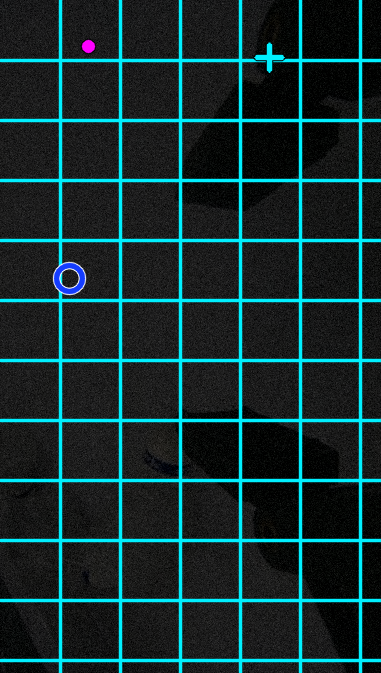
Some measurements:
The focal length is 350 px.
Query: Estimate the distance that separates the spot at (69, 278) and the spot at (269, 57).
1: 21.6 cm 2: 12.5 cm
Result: 1: 21.6 cm
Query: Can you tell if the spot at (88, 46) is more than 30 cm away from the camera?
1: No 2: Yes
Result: 1: No
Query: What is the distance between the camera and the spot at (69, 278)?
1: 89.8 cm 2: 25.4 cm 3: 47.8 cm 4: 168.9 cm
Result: 2: 25.4 cm
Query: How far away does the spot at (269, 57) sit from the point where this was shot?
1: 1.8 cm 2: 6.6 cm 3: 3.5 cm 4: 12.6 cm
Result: 2: 6.6 cm
